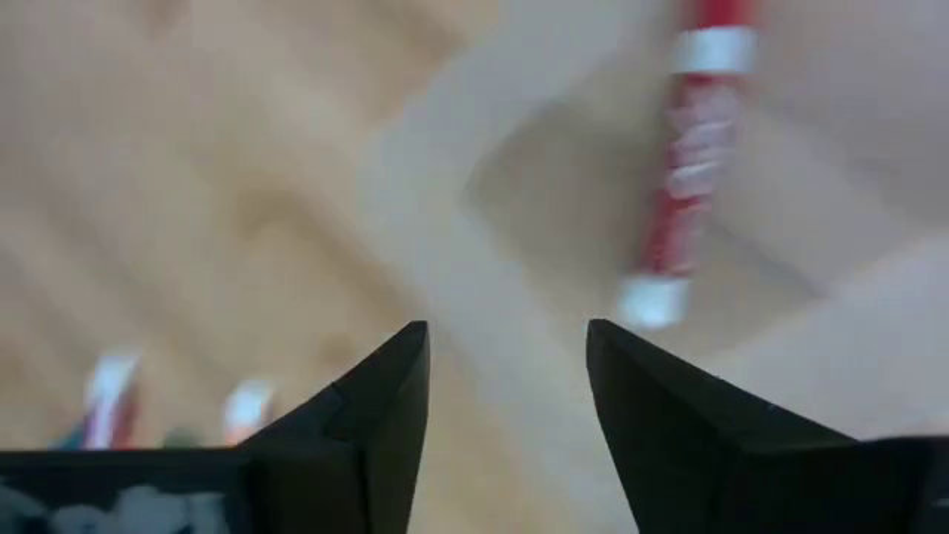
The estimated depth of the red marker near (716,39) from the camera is 149 mm.
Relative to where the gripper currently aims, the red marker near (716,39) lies 65 mm right and 69 mm up.
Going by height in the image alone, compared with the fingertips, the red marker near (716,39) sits higher.
